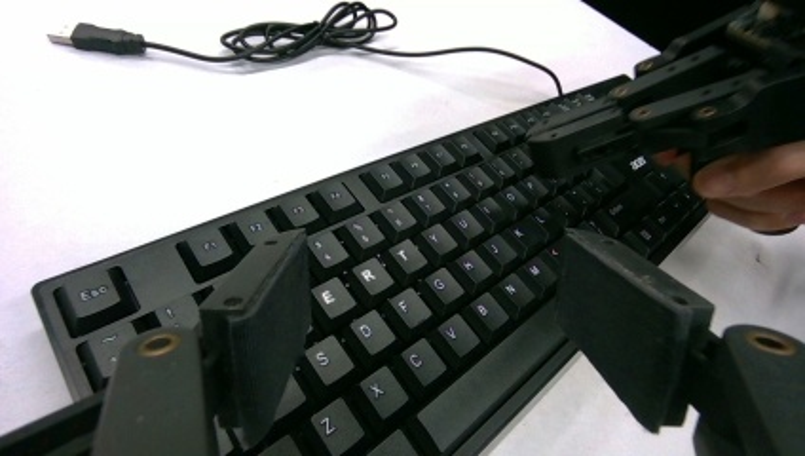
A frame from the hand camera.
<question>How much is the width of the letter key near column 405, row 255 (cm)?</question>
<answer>1.6cm or so.</answer>
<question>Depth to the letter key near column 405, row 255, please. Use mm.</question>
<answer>Roughly 176mm.</answer>
